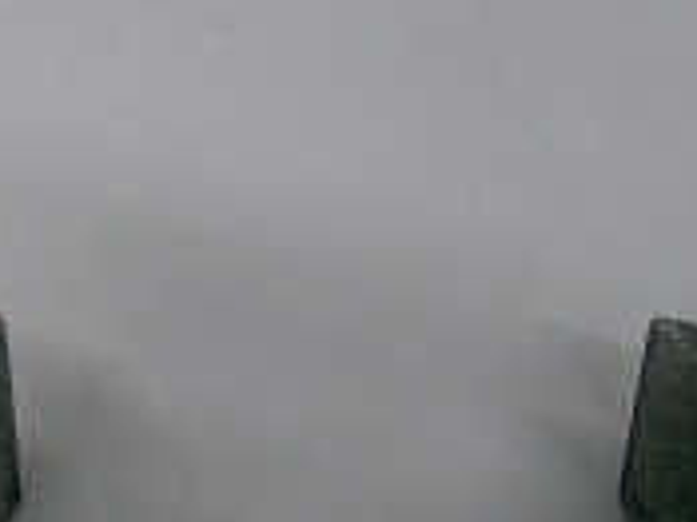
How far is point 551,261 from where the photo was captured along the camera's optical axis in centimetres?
14.3

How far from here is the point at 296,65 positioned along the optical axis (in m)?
0.152

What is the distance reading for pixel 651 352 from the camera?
0.325ft

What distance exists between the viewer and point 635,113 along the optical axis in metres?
0.158

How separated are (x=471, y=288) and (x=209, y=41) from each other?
0.061 metres

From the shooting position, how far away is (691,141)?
15.7 cm

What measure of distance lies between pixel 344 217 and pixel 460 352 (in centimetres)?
2.8

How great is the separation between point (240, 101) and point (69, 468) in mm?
67

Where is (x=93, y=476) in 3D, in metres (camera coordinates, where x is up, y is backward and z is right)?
(-0.030, -0.117, -0.036)

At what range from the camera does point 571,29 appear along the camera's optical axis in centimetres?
16.3

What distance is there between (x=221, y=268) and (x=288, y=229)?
0.042 feet

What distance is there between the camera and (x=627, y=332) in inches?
5.46

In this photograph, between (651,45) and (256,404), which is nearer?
(256,404)

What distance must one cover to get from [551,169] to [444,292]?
3.0 cm

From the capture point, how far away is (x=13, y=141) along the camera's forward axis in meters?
0.137

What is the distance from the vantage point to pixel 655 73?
16.2 centimetres

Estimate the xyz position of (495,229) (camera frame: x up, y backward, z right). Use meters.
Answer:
(0.005, -0.144, 0.023)

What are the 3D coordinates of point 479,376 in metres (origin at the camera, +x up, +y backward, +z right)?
(-0.018, -0.132, 0.019)

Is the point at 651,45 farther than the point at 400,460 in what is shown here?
Yes
